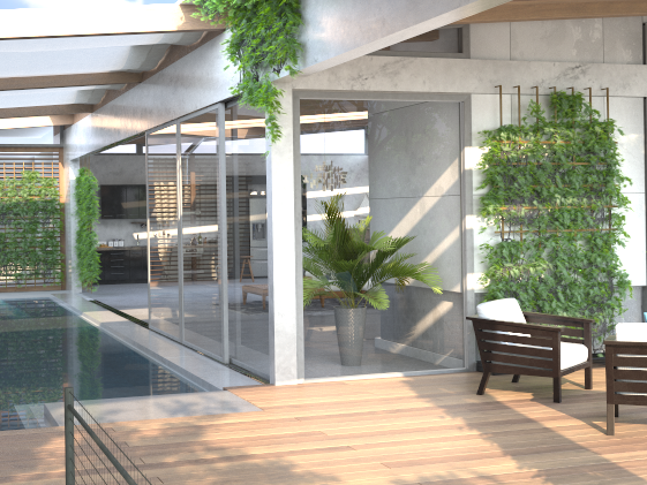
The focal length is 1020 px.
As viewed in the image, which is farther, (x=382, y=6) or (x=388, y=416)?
(x=388, y=416)

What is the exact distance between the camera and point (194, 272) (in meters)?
11.7

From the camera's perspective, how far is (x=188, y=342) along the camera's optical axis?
12001 mm

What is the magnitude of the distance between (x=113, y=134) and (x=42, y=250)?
6148mm

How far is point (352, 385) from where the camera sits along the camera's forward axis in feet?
30.0

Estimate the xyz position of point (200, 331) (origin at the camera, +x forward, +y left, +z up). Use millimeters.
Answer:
(11528, 1398, -1005)

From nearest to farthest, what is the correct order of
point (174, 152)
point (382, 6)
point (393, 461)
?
point (393, 461), point (382, 6), point (174, 152)

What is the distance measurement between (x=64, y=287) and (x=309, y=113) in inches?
540

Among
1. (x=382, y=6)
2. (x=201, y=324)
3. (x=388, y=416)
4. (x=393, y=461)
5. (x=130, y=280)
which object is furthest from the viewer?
(x=130, y=280)

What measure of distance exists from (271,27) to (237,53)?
98 centimetres

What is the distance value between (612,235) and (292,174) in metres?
3.36

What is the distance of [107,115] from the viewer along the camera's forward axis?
1654 centimetres

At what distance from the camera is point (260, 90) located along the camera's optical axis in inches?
350

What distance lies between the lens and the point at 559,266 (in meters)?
9.95

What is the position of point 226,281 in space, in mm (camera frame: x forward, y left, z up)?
(10616, 1011, -408)

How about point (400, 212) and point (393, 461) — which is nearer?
point (393, 461)

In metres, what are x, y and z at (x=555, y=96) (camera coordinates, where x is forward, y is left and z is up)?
(10.00, -2.21, 1.41)

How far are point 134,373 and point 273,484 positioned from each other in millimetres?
4894

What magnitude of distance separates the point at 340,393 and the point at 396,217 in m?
1.83

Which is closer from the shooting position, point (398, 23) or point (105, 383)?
point (398, 23)

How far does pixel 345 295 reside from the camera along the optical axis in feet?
31.0

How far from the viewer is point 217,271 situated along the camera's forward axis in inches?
426

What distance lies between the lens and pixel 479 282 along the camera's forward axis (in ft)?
32.6
